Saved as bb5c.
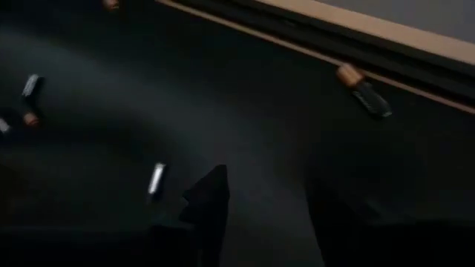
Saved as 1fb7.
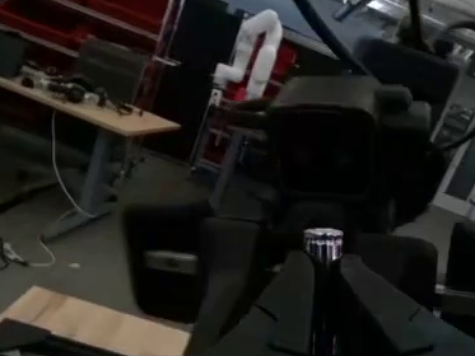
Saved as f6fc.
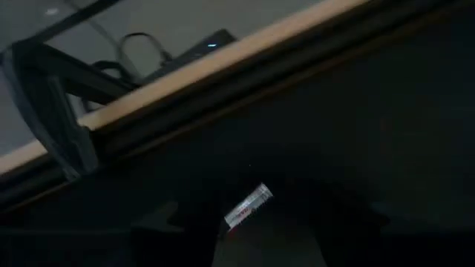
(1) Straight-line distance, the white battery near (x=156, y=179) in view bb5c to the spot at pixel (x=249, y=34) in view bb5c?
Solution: About 6.8 in.
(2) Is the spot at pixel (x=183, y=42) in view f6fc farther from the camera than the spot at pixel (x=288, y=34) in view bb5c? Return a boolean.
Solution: True
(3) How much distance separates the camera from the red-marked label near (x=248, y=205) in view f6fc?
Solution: About 6.2 in.
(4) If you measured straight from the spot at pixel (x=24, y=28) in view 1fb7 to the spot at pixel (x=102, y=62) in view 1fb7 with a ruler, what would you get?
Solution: About 28.9 in.
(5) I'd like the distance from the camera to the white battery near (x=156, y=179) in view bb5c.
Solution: About 10.0 in.
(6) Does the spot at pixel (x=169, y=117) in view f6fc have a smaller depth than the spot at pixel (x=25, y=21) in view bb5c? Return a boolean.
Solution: True
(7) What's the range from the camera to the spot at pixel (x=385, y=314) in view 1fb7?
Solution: About 2.7 in.
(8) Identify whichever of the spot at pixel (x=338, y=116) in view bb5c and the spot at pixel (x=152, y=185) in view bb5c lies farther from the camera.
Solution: The spot at pixel (x=152, y=185) in view bb5c.
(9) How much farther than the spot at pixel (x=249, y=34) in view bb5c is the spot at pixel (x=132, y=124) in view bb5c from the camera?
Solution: About 1.9 in.
